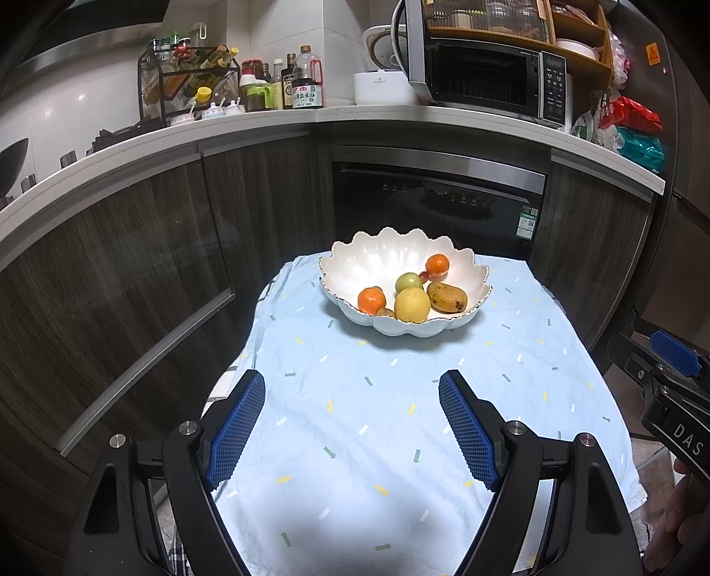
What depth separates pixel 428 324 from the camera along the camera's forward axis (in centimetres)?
32.8

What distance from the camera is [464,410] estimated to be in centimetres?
8.7

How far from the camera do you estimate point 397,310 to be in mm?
390

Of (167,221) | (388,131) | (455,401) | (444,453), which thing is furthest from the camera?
(388,131)

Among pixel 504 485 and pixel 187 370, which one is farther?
pixel 187 370

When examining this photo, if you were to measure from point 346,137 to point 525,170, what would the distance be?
476mm

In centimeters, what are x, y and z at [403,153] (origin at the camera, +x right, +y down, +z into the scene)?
(13.0, -38.1, 61.6)

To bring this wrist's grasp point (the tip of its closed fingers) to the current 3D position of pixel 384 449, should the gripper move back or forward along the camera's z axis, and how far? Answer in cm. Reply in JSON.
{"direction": "forward", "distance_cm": 12.9}

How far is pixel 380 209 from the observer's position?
747 millimetres

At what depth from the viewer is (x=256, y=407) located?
104 millimetres

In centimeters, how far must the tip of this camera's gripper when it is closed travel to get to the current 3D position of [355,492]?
17.8

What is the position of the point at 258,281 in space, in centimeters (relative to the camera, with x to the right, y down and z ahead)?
(-24.4, -5.5, 68.5)

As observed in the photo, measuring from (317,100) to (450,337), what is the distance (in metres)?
0.78

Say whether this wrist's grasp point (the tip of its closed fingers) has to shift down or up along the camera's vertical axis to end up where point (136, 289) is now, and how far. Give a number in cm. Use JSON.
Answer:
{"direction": "up", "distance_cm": 5.7}

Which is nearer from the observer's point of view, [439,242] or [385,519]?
[385,519]

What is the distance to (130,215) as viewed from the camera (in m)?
0.33

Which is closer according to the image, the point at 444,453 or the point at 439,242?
the point at 444,453

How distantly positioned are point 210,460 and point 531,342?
448 mm

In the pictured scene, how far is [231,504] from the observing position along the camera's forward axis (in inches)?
7.86

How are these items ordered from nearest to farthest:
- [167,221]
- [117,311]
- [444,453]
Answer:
[444,453] < [117,311] < [167,221]

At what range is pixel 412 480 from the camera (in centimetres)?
22.7

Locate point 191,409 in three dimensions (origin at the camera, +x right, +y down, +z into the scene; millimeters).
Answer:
(-398, 268, 555)

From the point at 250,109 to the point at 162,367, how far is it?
0.81m

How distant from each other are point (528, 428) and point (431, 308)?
380mm

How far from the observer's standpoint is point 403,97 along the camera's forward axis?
703mm

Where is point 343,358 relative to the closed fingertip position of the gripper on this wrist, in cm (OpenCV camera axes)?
(-1.1, 4.2, 23.7)

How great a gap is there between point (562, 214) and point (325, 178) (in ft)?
2.19
